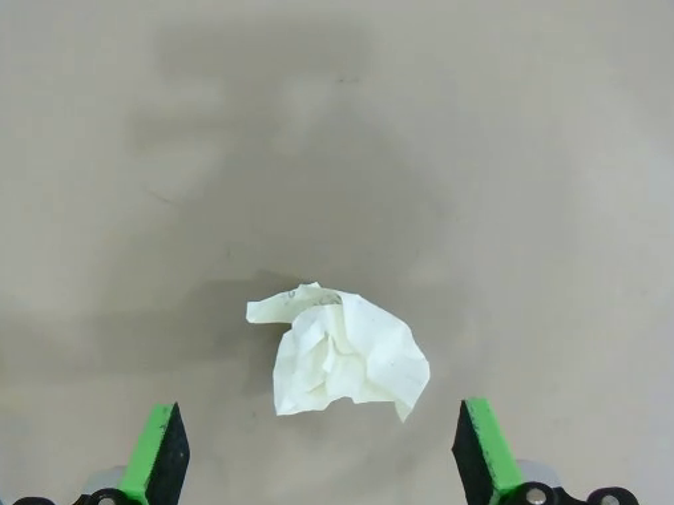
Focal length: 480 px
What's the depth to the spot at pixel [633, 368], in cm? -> Close to 24 centimeters.
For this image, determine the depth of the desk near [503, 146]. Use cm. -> I'd estimate 19 centimeters.
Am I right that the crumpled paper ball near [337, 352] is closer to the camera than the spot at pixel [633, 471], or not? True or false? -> True
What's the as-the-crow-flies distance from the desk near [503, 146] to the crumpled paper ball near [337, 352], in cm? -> Roughly 11 centimeters in a straight line.
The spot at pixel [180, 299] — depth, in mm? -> Depth: 188 millimeters.
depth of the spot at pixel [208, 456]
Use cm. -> Depth: 21 centimeters.
